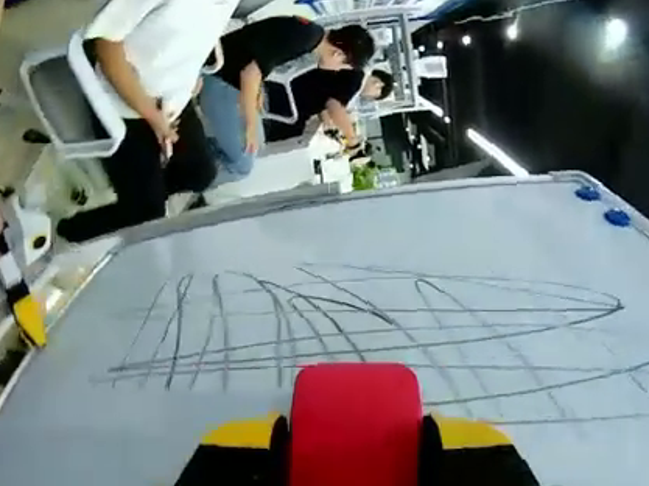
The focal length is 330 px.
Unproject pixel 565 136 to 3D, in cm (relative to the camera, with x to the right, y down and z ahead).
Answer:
(204.7, -98.3, 218.0)

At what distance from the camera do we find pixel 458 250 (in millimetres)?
220

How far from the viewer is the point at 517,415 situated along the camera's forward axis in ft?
0.346

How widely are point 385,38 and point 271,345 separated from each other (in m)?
5.080

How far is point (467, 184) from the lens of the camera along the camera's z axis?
0.314 metres

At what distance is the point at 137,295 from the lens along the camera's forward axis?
0.264 metres

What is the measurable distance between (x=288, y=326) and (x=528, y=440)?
0.142 metres

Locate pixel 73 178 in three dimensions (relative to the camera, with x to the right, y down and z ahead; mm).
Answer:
(-1003, -282, 1018)

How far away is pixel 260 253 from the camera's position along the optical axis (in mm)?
277

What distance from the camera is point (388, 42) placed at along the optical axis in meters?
4.152

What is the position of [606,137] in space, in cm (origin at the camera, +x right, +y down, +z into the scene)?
(206.1, -85.5, 169.0)

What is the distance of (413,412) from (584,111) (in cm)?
291.0

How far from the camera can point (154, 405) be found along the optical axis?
151 millimetres

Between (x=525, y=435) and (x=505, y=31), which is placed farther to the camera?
(x=505, y=31)

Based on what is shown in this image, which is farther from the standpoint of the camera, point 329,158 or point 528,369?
point 329,158

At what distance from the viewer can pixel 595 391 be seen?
0.099 meters

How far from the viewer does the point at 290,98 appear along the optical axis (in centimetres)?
205.5

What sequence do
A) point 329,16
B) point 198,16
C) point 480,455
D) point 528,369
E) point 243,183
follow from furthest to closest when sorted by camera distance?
point 329,16 → point 243,183 → point 198,16 → point 528,369 → point 480,455

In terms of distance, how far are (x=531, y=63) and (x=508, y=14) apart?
68.8 centimetres

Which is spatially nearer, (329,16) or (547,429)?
(547,429)

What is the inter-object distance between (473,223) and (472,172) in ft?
5.003

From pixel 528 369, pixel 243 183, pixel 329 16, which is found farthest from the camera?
pixel 329 16

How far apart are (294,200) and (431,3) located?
14.189 ft
